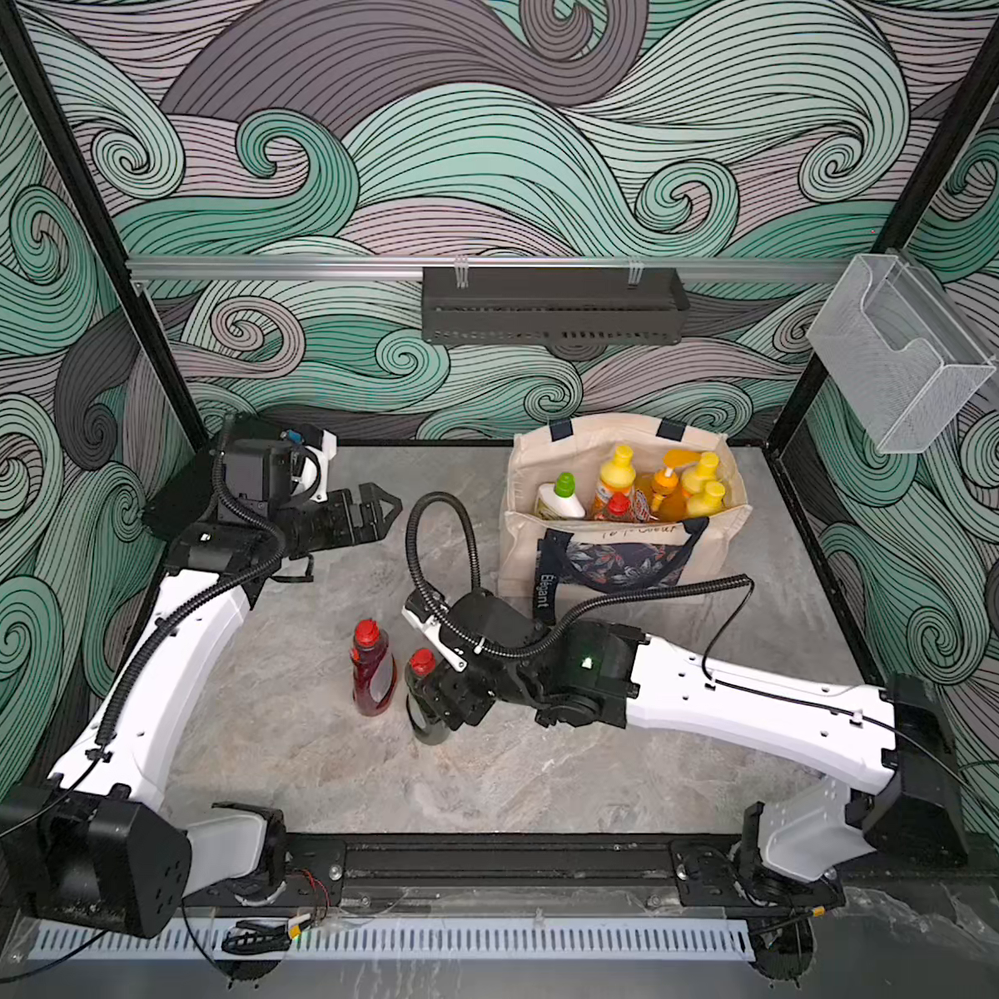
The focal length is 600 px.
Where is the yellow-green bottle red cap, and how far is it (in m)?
(618, 509), 0.891 m
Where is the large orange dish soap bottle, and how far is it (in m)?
(668, 497), 0.926 m
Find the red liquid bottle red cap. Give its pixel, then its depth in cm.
(375, 676), 79.4 cm
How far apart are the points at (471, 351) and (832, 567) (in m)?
0.765
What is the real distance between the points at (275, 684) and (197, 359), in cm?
62.0
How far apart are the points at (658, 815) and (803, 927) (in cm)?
18.7
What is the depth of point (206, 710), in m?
0.886
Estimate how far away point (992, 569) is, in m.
0.780
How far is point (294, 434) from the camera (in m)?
0.690
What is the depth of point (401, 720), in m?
0.874
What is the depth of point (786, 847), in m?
0.591
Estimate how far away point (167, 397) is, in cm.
114.8
